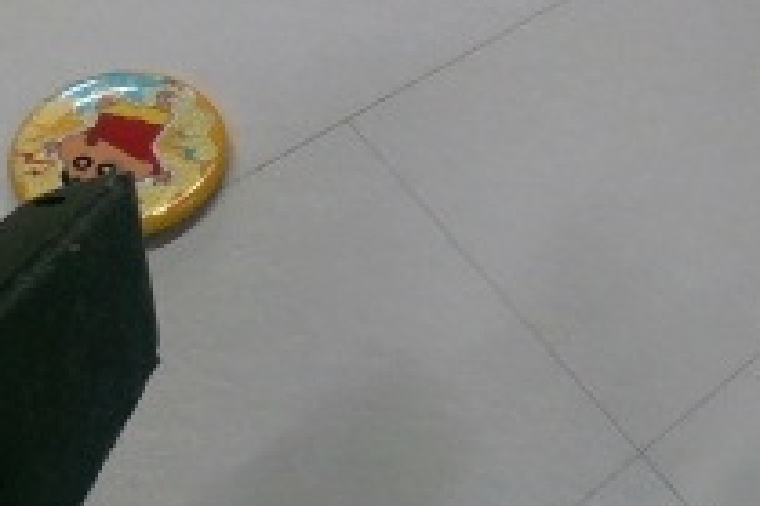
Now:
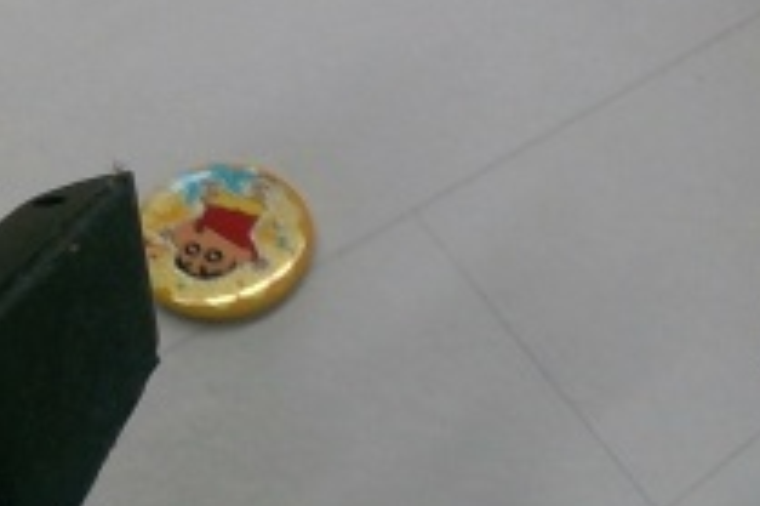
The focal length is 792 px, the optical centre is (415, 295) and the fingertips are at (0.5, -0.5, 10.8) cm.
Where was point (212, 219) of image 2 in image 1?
[107, 129]
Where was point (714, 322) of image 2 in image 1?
[699, 235]
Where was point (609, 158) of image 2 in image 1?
[573, 58]
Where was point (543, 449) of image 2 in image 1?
[501, 381]
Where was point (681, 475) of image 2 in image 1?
[664, 406]
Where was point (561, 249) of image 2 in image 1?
[520, 157]
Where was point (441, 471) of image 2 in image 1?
[380, 409]
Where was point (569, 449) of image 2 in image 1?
[531, 381]
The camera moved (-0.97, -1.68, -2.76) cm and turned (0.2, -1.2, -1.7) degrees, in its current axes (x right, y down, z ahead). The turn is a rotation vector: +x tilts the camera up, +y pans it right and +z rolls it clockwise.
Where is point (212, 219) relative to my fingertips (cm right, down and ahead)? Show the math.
Match in image 1: (107, 129)
Lens distortion: small
With the camera's turn undone = (107, 129) rotated by (-0.2, 1.2, 1.7) degrees = (131, 124)
Parallax in y = 124 − 219 = -95 px
Pixels from centre = 124 − 295 = -171 px
Depth = (focal length × move down − pixels from centre × move ahead) ÷ parallax = (792 × (-1.68) − (-171) × (-2.76)) ÷ (-95) = (-1330.56 − 471.96) ÷ (-95) = -1802.52 ÷ (-95) = 19.0 cm
Right of the camera = (x − centre x) × depth ÷ focal length = (212 − 415) × 19.0 ÷ 792 = -4.9 cm
Down from the camera = (y − centre y) × depth ÷ focal length = (219 − 295) × 19.0 ÷ 792 = -1.8 cm
Offset = (right, down, depth) − fingertips = (-4.9, -1.8, 19.0) − (0.5, -0.5, 10.8) = (-5.4, -1.3, 8.2) cm
Between the fingers? no
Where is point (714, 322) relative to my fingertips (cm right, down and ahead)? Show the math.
Match in image 1: (699, 235)
Lens distortion: small
With the camera's turn undone = (699, 235) rotated by (-0.2, 1.2, 1.7) degrees = (719, 246)
Parallax in y = 246 − 322 = -76 px
Pixels from centre = 246 − 295 = -49 px
Depth = (focal length × move down − pixels from centre × move ahead) ÷ parallax = (792 × (-1.68) − (-49) × (-2.76)) ÷ (-76) = (-1330.56 − 135.24) ÷ (-76) = -1465.8 ÷ (-76) = 19.3 cm
Right of the camera = (x − centre x) × depth ÷ focal length = (714 − 415) × 19.3 ÷ 792 = 7.3 cm
Down from the camera = (y − centre y) × depth ÷ focal length = (322 − 295) × 19.3 ÷ 792 = 0.7 cm
Offset = (right, down, depth) − fingertips = (7.3, 0.7, 19.3) − (0.5, -0.5, 10.8) = (6.8, 1.2, 8.5) cm
Between the fingers? no
